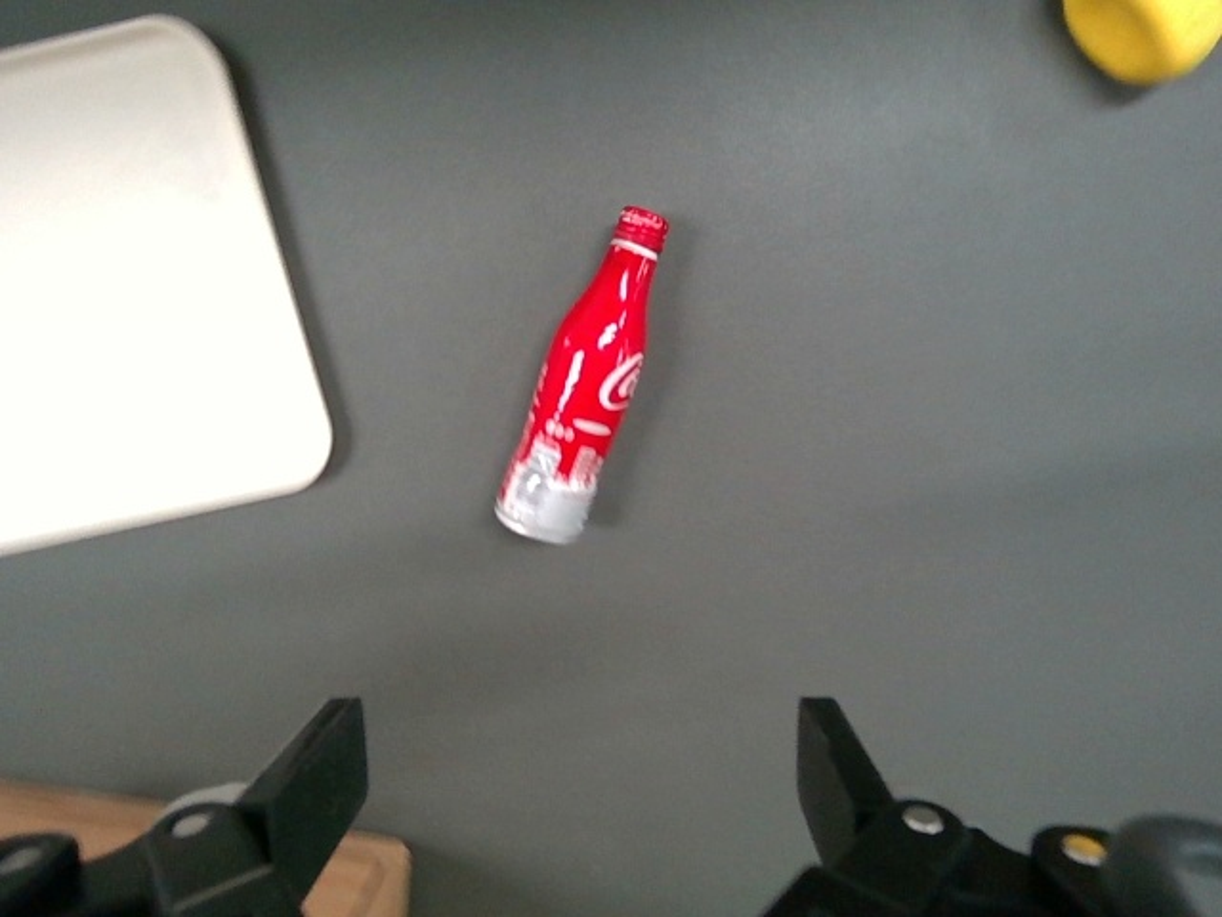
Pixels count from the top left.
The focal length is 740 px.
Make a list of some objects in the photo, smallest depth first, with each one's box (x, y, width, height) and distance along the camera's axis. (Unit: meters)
- red coca-cola bottle: [496, 206, 172, 338]; 0.390 m
- white tray: [0, 17, 332, 537]; 0.441 m
- wooden board: [0, 781, 411, 136]; 0.473 m

